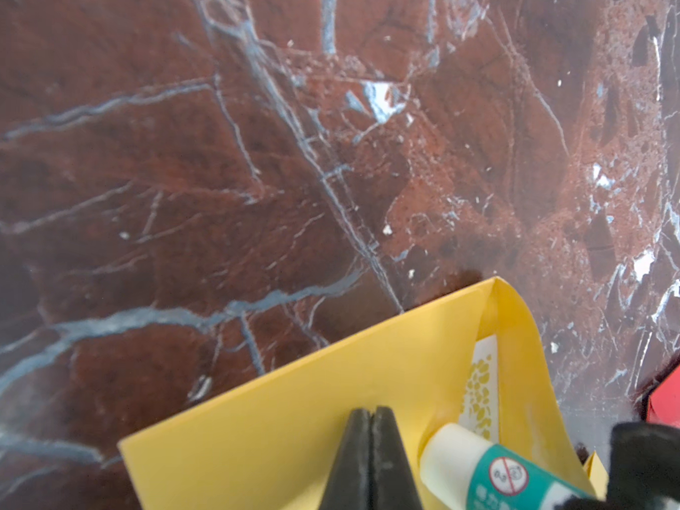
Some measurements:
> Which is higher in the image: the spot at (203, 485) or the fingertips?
The fingertips.
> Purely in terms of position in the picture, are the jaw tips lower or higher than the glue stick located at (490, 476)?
Higher.
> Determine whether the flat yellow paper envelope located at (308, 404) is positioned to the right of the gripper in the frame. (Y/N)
N.
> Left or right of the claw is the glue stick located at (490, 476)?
Right.
